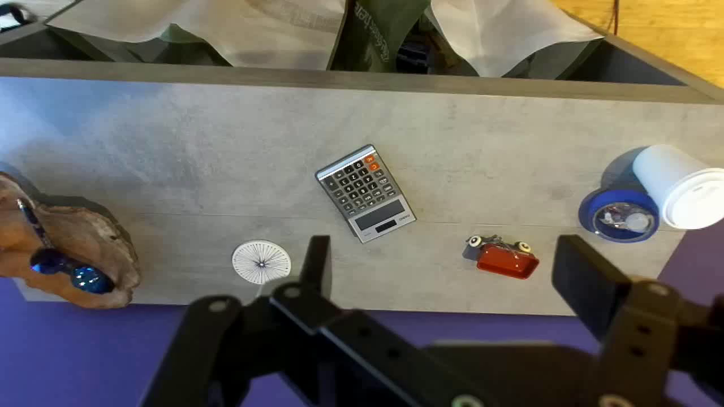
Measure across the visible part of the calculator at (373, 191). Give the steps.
True size ≈ 10.2 cm
Opposite edges: (340, 211), (394, 179)
Apparent size = √((394 − 340)² + (211 − 179)²) = 63 px
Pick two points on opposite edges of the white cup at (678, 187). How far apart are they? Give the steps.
True size ≈ 11.4 cm
Opposite edges: (678, 149), (678, 228)
Apparent size = 228 − 149 = 79 px
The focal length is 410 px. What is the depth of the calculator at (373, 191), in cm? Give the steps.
Depth = focal length × true size / apparent size = 410 × 10.2 / 63 = 66.4 cm
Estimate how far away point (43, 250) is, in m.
0.695
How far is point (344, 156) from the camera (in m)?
0.623
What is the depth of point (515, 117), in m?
0.587
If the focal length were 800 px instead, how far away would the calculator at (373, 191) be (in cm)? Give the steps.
Depth = focal length × true size / apparent size = 800 × 10.2 / 63 = 129.5 cm
